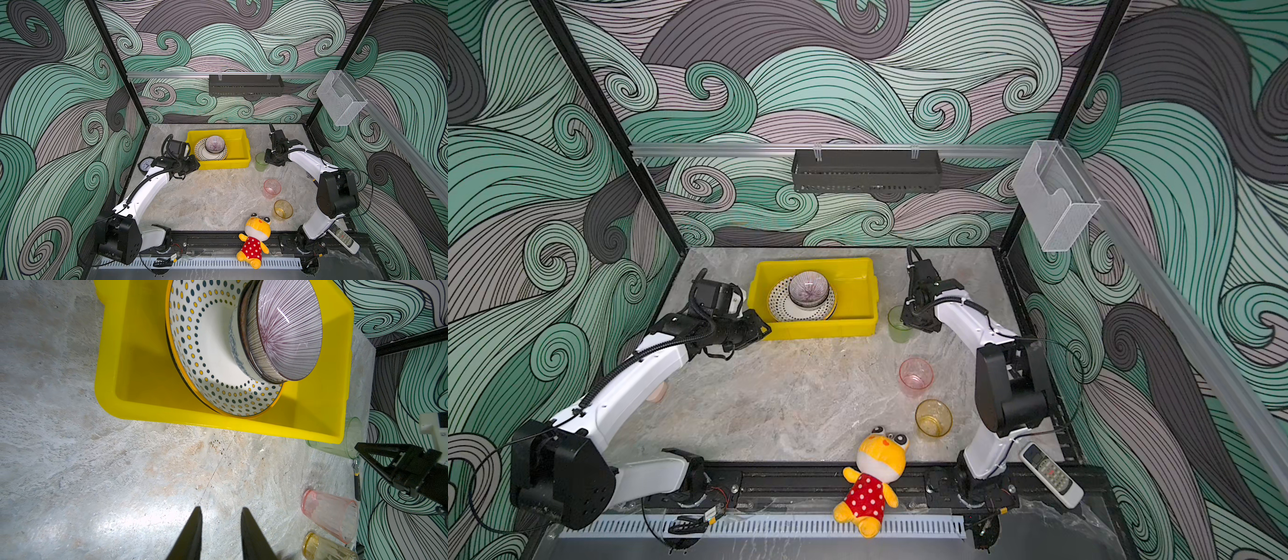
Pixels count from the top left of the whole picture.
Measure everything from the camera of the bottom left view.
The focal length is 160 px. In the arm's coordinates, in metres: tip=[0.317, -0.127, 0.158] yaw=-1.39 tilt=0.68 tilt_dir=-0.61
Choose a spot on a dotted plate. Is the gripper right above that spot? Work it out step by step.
Dotted plate: at (206, 359)
Going straight down, the gripper lands at: (165, 461)
Offset right in the picture ≈ 0.044 m
Offset up in the picture ≈ 0.130 m
Picture right, in the arm's axes = (cos(yaw), sin(yaw)) = (cos(-1.39), sin(-1.39)) = (0.180, -0.984)
Picture up, in the arm's axes = (-sin(yaw), cos(yaw)) = (0.984, 0.180)
Move = offset right × picture right + offset up × picture up = 0.044 × (0.180, -0.984) + 0.130 × (0.984, 0.180) = (0.136, -0.020) m
Target = tip + move = (0.317, -0.127) + (0.136, -0.020) = (0.453, -0.147) m
Distance to move = √(0.136² + (-0.020)²) = 0.137 m
Lined up (within 0.02 m)? 0.137 ≥ 0.02, so no
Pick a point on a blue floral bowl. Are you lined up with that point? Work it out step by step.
Blue floral bowl: at (238, 352)
Going straight down, the gripper lands at: (165, 461)
Offset right in the picture ≈ 0.065 m
Offset up in the picture ≈ 0.127 m
Picture right, in the arm's axes = (cos(yaw), sin(yaw)) = (cos(-1.39), sin(-1.39)) = (0.180, -0.984)
Picture up, in the arm's axes = (-sin(yaw), cos(yaw)) = (0.984, 0.180)
Move = offset right × picture right + offset up × picture up = 0.065 × (0.180, -0.984) + 0.127 × (0.984, 0.180) = (0.137, -0.041) m
Target = tip + move = (0.317, -0.127) + (0.137, -0.041) = (0.454, -0.168) m
Distance to move = √(0.137² + (-0.041)²) = 0.143 m
Lined up (within 0.02 m)? 0.143 ≥ 0.02, so no
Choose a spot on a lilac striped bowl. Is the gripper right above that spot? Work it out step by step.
Lilac striped bowl: at (283, 333)
Going straight down, the gripper lands at: (165, 461)
Offset right in the picture ≈ 0.141 m
Offset up in the picture ≈ 0.168 m
Picture right, in the arm's axes = (cos(yaw), sin(yaw)) = (cos(-1.39), sin(-1.39)) = (0.180, -0.984)
Picture up, in the arm's axes = (-sin(yaw), cos(yaw)) = (0.984, 0.180)
Move = offset right × picture right + offset up × picture up = 0.141 × (0.180, -0.984) + 0.168 × (0.984, 0.180) = (0.191, -0.109) m
Target = tip + move = (0.317, -0.127) + (0.191, -0.109) = (0.508, -0.236) m
Distance to move = √(0.191² + (-0.109)²) = 0.220 m
Lined up (within 0.02 m)? 0.220 ≥ 0.02, so no
